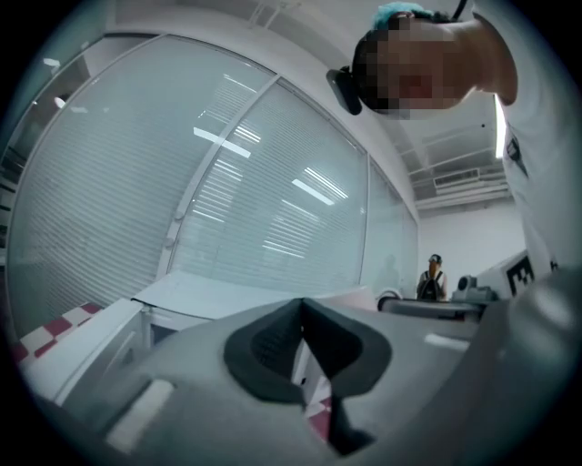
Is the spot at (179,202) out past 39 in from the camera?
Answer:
Nope
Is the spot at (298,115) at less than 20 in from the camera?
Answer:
Nope
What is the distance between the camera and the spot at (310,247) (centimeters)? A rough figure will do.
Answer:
74
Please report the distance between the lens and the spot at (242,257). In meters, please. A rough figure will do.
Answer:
0.54
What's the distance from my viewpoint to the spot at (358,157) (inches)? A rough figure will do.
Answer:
46
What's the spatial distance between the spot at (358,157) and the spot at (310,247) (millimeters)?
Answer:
1064
